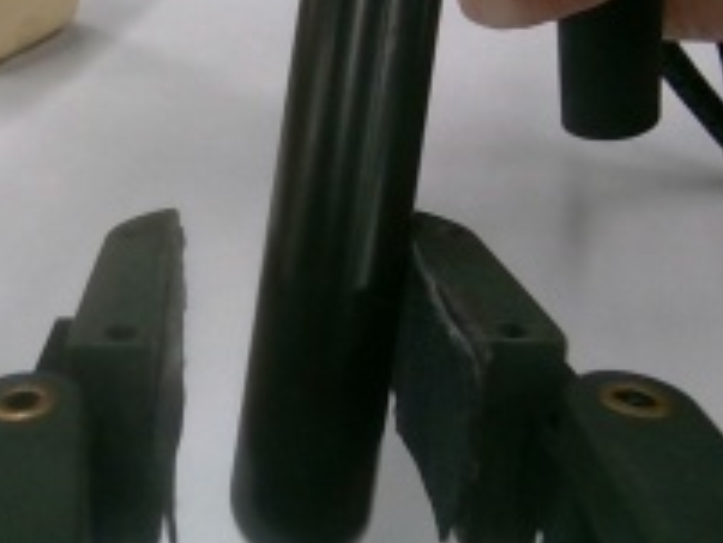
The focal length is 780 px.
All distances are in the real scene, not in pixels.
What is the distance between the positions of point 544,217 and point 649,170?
0.240 feet

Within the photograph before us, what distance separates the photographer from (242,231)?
0.261 m

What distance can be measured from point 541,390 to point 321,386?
0.035 meters

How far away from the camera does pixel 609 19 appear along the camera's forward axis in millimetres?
205

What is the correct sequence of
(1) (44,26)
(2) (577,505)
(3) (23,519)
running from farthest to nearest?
(1) (44,26)
(2) (577,505)
(3) (23,519)

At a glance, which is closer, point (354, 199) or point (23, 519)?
point (23, 519)

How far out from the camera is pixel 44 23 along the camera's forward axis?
0.322 metres

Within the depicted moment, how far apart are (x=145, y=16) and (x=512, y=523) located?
0.352 m

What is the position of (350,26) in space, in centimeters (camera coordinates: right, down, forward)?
(-0.2, -3.1, 9.8)

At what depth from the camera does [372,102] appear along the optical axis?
86 mm

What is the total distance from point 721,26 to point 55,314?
0.202m

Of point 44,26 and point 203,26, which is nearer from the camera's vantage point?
point 44,26

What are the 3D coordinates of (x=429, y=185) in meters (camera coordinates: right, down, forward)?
(0.025, -0.033, 0.309)

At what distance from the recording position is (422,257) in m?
0.092

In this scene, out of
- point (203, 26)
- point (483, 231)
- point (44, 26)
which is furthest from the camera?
point (203, 26)

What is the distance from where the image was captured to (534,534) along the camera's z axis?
0.278 feet

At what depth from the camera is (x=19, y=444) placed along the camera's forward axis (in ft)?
0.199

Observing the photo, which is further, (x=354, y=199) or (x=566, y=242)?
(x=566, y=242)

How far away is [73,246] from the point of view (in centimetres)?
23.6

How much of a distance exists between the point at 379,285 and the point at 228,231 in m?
0.177

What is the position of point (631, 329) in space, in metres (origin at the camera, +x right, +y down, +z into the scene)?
(0.083, 0.018, 0.270)

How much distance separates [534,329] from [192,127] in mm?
248

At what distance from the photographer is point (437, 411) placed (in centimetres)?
8.6
